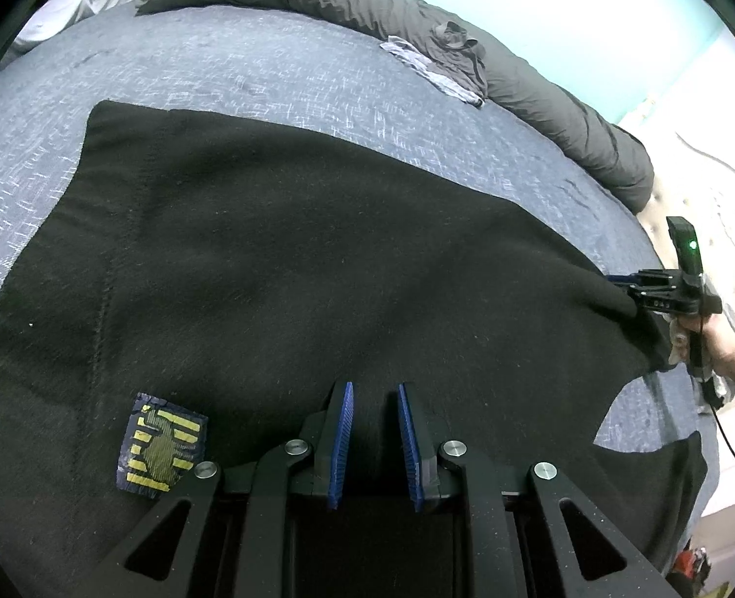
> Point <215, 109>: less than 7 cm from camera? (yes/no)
no
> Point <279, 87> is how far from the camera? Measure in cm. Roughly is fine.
22 cm
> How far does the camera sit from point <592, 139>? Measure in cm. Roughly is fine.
66 cm
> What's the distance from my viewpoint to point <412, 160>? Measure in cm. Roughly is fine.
23 cm
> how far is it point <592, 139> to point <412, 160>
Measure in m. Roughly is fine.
0.90 m
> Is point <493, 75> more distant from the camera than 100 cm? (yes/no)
no
